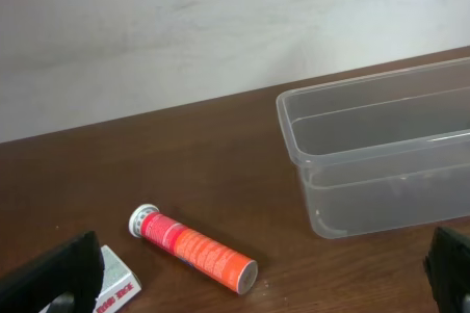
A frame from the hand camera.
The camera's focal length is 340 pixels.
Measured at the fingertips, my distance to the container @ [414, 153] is 19 centimetres.
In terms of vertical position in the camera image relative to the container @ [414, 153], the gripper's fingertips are further down.
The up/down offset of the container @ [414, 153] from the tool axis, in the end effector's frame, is 6 centimetres down.
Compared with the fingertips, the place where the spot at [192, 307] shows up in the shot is lower.
